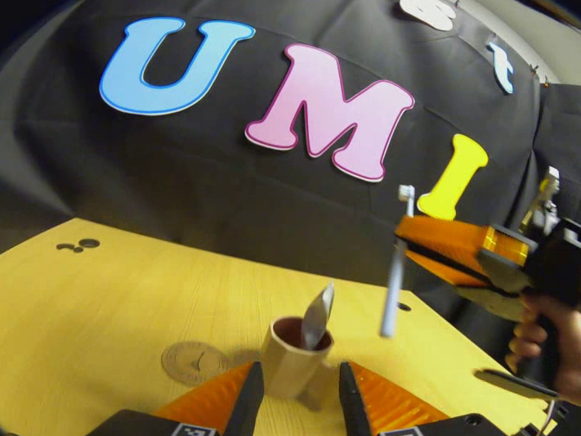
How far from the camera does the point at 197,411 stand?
0.251 ft

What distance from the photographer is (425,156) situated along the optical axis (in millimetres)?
624

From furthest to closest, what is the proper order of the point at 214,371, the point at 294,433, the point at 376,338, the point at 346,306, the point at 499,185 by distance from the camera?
1. the point at 499,185
2. the point at 346,306
3. the point at 376,338
4. the point at 214,371
5. the point at 294,433

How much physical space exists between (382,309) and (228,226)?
0.469 meters

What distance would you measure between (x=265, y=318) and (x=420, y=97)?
70.6 centimetres

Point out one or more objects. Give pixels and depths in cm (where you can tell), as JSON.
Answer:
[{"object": "wooden desktop", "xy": [113, 317], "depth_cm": 29.4}, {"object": "white toothbrush", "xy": [395, 268]}, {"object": "toothpaste tube", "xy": [317, 317], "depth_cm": 25.2}, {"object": "round coaster", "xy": [194, 360], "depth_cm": 27.7}, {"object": "beige cup", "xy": [288, 361], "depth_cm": 23.6}]

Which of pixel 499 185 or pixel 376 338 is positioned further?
pixel 499 185

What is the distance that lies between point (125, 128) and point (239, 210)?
363 mm

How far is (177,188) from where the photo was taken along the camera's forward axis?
0.577 metres

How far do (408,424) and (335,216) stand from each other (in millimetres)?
605

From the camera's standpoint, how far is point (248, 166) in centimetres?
57.5

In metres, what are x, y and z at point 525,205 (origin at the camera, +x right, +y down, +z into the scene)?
(0.857, -0.091, 0.673)

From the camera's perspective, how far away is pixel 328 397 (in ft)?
0.869

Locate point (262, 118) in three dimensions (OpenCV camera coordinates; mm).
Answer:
(-62, -248, 532)

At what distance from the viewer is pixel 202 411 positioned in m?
0.077

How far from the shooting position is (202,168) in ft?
1.840

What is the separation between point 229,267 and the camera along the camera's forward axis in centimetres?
61.8

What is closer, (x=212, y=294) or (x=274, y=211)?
(x=212, y=294)
